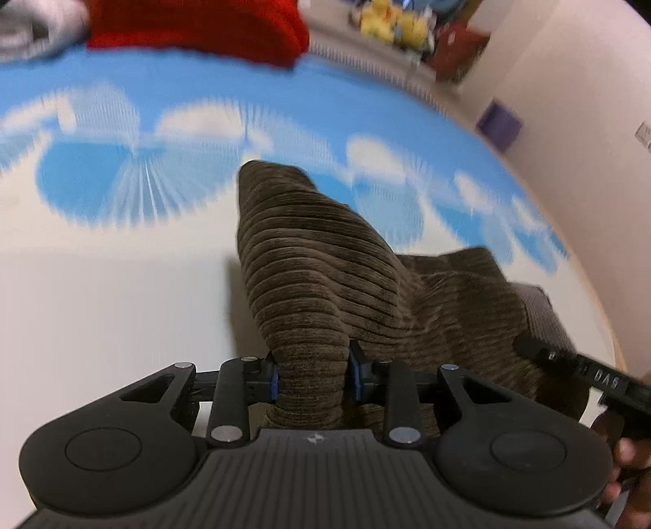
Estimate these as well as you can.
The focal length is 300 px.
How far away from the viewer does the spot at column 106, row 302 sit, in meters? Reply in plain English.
Seen from the camera, the spot at column 106, row 302 lies at a depth of 0.185 meters.

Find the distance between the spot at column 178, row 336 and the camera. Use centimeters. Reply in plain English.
The depth of the spot at column 178, row 336 is 19.8 centimeters.

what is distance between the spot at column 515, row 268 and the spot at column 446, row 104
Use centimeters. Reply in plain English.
The distance separating the spot at column 515, row 268 and the spot at column 446, row 104 is roughly 107.2 centimeters.

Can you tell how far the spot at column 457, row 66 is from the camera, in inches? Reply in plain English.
From the viewpoint of this photo, the spot at column 457, row 66 is 42.8 inches away.

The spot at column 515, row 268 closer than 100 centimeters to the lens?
yes

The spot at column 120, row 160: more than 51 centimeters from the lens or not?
no

